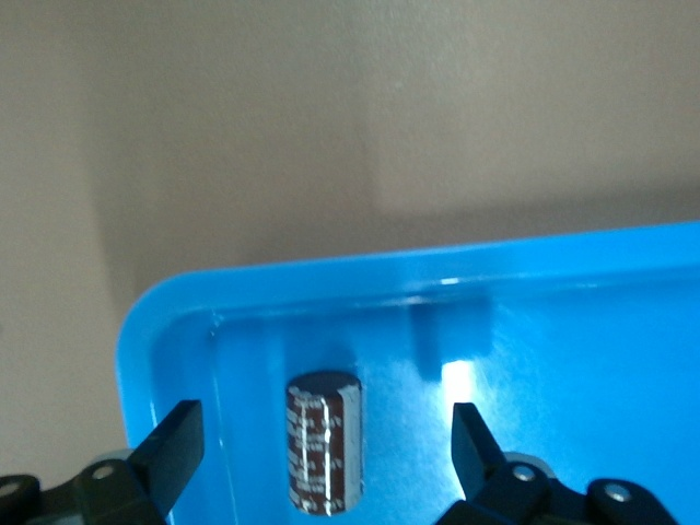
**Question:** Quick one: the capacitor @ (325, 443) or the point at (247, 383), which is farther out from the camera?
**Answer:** The point at (247, 383).

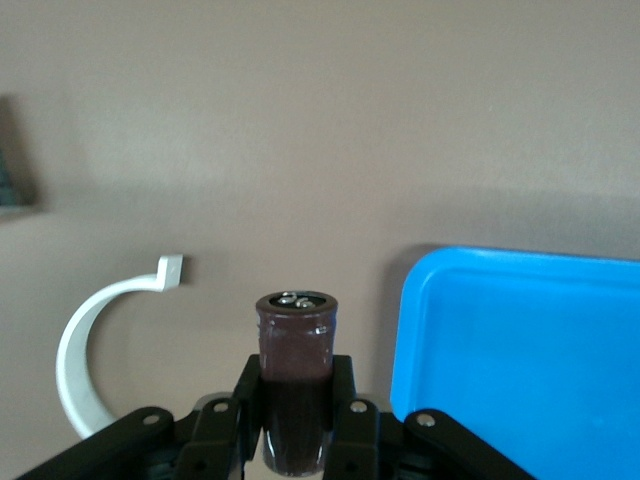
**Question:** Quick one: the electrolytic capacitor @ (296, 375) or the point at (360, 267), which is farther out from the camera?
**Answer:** The point at (360, 267).

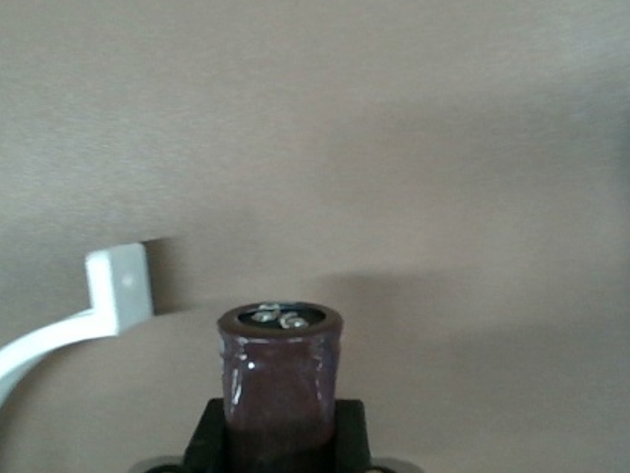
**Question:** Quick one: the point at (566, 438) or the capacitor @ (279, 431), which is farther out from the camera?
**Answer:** The point at (566, 438).

